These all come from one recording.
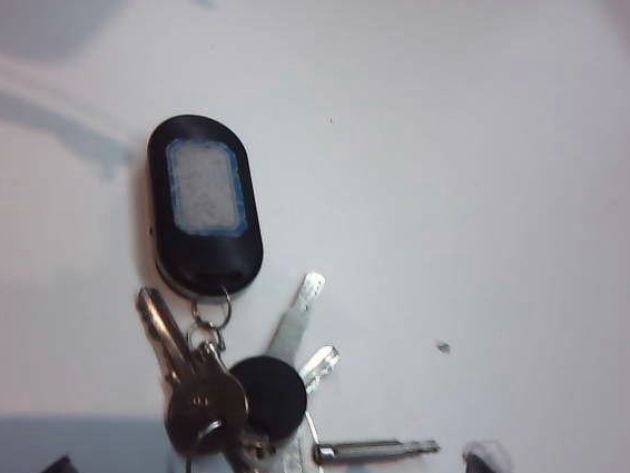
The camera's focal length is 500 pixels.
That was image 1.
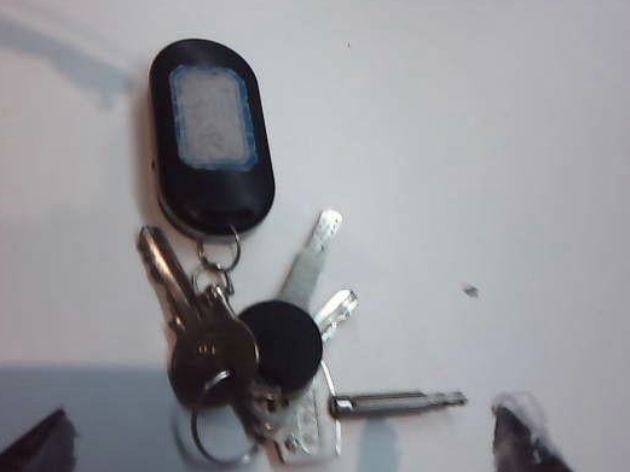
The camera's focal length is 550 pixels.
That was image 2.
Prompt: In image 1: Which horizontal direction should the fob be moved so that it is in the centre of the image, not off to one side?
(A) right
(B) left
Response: A

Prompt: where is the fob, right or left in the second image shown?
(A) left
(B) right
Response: A

